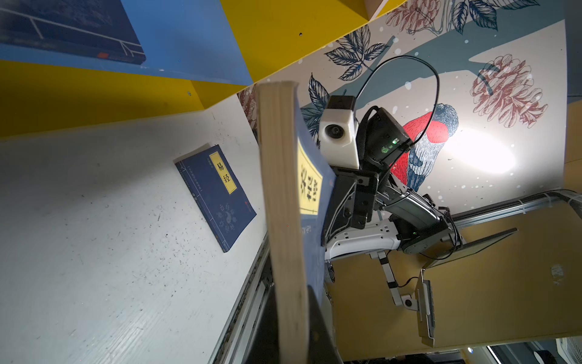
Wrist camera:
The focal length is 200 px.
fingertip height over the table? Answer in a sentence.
The fingertips are 0.225 m off the table.
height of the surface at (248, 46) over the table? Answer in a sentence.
Relative to the table, the height of the surface at (248, 46) is 0.166 m.
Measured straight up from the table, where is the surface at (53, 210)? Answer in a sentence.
Measured up from the table, the surface at (53, 210) is at 0.000 m.
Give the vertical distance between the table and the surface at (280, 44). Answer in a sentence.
Measured up from the table, the surface at (280, 44) is at 0.229 m.
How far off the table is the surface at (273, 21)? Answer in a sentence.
Relative to the table, the height of the surface at (273, 21) is 0.232 m.
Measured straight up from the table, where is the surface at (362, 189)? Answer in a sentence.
The surface at (362, 189) is 0.280 m above the table.
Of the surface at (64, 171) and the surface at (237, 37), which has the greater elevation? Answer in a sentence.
Of the surface at (64, 171) and the surface at (237, 37), the surface at (237, 37) is higher.
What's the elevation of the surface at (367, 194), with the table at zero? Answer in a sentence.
The surface at (367, 194) is 0.283 m above the table.
